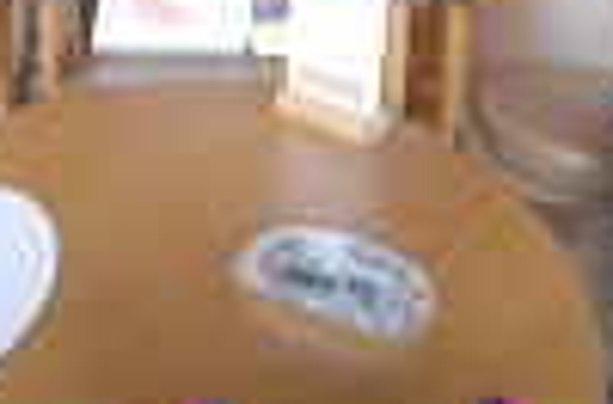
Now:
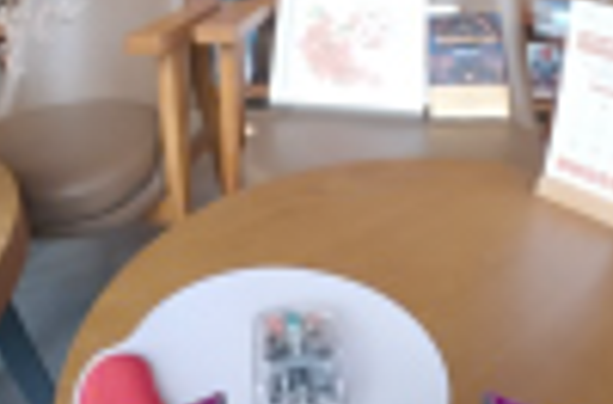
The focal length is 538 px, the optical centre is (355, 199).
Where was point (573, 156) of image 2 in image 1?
[310, 62]
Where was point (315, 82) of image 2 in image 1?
[140, 26]
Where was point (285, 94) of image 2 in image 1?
[108, 40]
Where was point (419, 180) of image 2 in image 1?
[155, 101]
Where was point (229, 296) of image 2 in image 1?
out of view
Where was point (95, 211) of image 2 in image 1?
out of view
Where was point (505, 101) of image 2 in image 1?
hidden
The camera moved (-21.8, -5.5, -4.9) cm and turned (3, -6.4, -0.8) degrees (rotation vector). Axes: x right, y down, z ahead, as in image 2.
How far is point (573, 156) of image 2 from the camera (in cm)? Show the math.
Same point in image 1: (310, 62)
Lens distortion: too large to triangulate
Depth: about 54.8 cm
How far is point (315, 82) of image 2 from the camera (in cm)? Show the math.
Same point in image 1: (140, 26)
Lens distortion: too large to triangulate
Depth: about 102.0 cm
